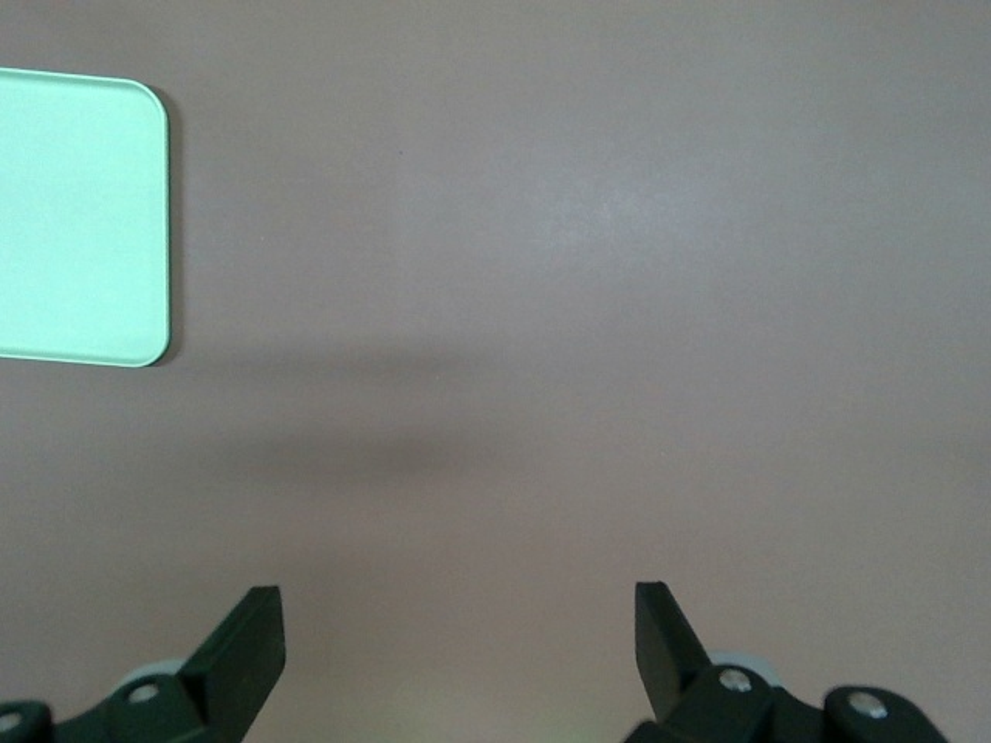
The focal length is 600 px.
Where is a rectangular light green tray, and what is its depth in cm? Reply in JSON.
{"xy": [84, 140], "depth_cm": 55.4}
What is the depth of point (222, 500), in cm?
61.6
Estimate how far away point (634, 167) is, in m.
0.56
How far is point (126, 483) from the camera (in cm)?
61.3
